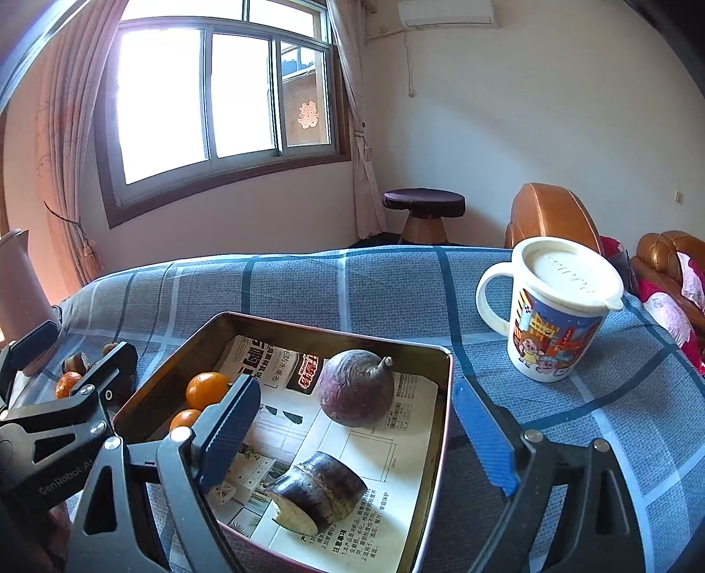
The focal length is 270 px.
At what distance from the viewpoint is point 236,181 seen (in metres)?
1.25

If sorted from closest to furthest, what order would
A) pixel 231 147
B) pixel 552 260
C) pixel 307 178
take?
1. pixel 552 260
2. pixel 231 147
3. pixel 307 178

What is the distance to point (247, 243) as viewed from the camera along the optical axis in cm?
143.4

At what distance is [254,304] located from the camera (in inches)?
10.57

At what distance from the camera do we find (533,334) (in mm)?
171

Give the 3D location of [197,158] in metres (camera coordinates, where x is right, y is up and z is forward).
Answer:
(-0.823, 0.756, 1.084)

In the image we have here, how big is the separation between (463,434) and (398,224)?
2.34 meters

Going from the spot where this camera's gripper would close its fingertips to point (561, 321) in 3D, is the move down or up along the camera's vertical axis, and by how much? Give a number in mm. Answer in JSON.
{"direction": "up", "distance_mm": 25}

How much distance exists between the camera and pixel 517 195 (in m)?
1.36

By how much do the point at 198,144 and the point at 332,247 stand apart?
1.29 metres

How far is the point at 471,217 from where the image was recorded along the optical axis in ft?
6.88

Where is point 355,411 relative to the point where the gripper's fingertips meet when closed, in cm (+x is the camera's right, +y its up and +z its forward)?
(-0.1, -2.8, 2.5)

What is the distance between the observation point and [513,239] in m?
1.47

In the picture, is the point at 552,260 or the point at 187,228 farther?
the point at 187,228

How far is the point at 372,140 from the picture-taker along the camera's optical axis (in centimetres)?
212.4

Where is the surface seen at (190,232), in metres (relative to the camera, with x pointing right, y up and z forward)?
(-0.800, 0.346, 1.103)

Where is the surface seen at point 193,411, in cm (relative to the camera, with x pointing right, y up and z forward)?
(-10.9, -7.2, 14.7)

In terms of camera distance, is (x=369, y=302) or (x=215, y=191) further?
(x=215, y=191)

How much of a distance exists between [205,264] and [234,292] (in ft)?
0.21

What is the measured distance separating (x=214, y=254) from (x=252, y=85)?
1087 mm

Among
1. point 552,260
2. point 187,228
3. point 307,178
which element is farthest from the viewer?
point 307,178

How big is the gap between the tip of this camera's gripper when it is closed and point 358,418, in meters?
0.04

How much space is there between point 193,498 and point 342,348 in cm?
16.3

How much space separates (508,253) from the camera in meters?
0.28

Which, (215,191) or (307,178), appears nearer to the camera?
(215,191)

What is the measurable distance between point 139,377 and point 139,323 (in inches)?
3.72

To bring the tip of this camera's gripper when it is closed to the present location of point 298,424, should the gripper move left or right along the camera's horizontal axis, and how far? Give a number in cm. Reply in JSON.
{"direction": "left", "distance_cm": 4.2}
